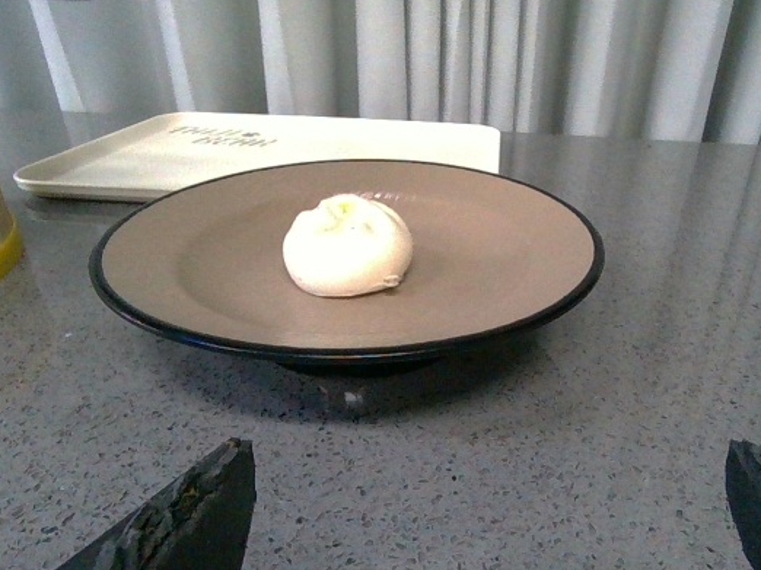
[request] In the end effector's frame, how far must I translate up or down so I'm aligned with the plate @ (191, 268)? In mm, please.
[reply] 39 down
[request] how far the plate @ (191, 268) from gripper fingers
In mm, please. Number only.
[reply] 204
